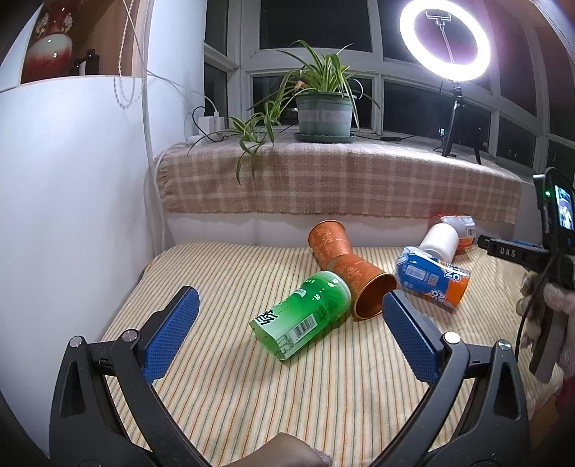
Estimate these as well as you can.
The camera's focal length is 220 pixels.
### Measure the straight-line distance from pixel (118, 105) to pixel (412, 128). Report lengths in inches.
49.5 inches.

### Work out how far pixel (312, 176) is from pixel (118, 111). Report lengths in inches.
15.8 inches.

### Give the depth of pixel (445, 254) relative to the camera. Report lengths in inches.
11.7 inches.

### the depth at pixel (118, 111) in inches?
11.0 inches.

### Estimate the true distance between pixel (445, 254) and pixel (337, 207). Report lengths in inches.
8.8 inches.

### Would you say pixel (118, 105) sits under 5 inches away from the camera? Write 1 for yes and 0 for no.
0

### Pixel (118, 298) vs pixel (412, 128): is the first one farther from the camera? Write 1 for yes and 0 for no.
0

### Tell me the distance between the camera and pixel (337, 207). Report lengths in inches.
16.7 inches.

